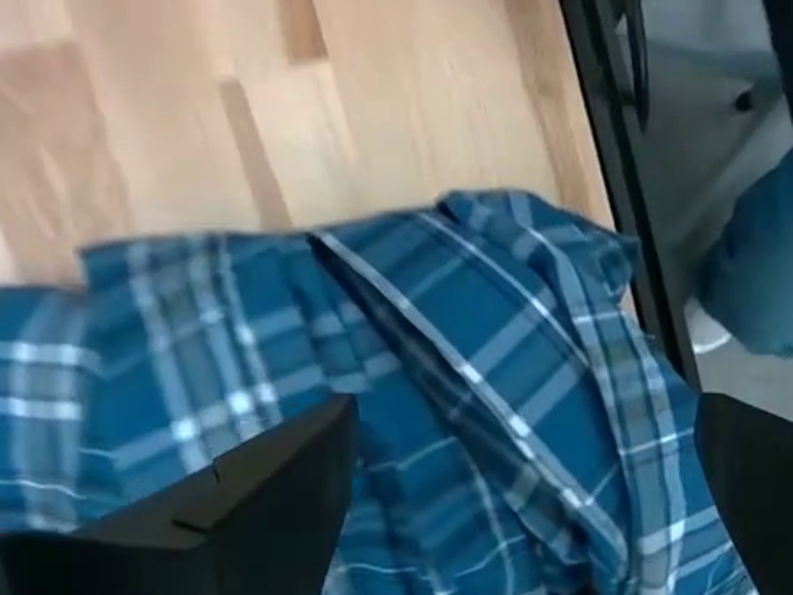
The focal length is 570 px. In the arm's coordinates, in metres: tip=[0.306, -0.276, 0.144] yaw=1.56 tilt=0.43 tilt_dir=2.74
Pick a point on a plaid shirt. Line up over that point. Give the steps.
Plaid shirt: at (439, 309)
Where the gripper would land: (486, 402)
Gap right in the picture ≈ -0.011 m
Gap up in the picture ≈ 0.024 m
Picture right, in the arm's axes = (cos(yaw), sin(yaw)) = (cos(1.56), sin(1.56)) = (0.011, 1.000)
Picture up, in the arm's axes = (-sin(yaw), cos(yaw)) = (-1.000, 0.011)
Move = gap right × picture right + gap up × picture up = -0.011 × (0.011, 1.000) + 0.024 × (-1.000, 0.011) = (-0.024, -0.011) m
Target = tip + move = (0.306, -0.276) + (-0.024, -0.011) = (0.282, -0.287) m
Distance to move = √((-0.024)² + (-0.011)²) = 0.026 m
Lined up already (within 0.02 m)? 0.026 ≥ 0.02, so no
